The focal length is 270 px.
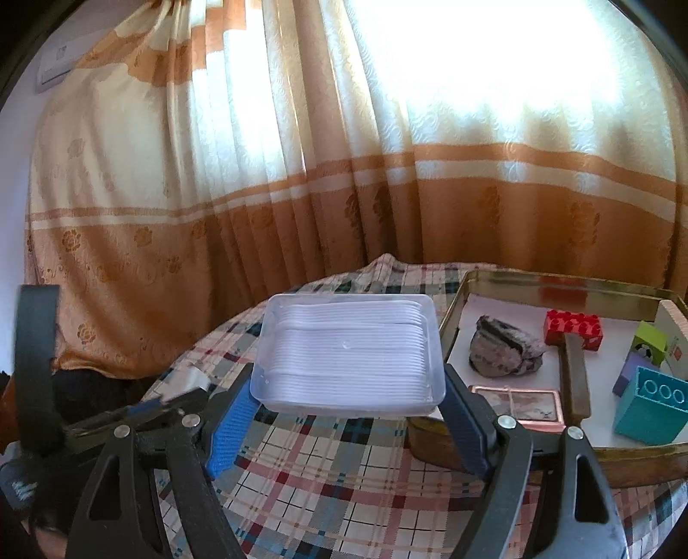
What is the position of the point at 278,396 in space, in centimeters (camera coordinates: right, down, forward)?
(-2.7, 3.9, 9.7)

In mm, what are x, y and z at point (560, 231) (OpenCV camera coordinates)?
(368, -113, 337)

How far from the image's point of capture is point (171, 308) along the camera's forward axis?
0.921 m

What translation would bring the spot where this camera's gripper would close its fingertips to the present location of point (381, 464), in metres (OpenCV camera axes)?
(0.022, 0.077, 0.024)

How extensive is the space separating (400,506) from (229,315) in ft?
4.132

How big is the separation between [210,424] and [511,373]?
0.208m

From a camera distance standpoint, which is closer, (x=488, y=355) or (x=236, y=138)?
(x=488, y=355)

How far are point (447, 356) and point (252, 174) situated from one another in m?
0.808

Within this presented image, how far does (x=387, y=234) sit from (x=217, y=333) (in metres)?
0.423

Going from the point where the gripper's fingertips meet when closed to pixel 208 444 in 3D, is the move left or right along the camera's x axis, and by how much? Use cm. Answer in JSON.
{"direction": "left", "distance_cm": 4.2}

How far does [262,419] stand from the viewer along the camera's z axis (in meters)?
0.203

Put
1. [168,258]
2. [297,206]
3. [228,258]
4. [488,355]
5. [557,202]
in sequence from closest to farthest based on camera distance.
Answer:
1. [488,355]
2. [557,202]
3. [297,206]
4. [168,258]
5. [228,258]

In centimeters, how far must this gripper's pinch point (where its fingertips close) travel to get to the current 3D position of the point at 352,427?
8.5

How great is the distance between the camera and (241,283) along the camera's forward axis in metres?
1.122

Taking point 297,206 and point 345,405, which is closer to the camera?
point 345,405

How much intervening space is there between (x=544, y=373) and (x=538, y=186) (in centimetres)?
33.3

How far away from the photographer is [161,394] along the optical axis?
21.4cm

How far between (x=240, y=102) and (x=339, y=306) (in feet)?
2.915

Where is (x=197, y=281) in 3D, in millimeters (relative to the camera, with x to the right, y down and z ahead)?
(-660, -70, 1036)

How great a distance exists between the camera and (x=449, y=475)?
13.3 centimetres

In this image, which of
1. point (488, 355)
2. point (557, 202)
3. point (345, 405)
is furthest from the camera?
point (557, 202)

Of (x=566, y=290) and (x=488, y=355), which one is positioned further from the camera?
(x=566, y=290)

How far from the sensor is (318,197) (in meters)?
0.598

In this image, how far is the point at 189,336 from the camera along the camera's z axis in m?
1.004

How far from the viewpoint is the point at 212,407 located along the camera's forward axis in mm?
78

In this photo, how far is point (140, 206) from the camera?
0.745 meters

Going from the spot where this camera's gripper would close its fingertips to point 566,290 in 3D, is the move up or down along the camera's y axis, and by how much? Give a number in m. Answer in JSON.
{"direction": "up", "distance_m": 0.044}
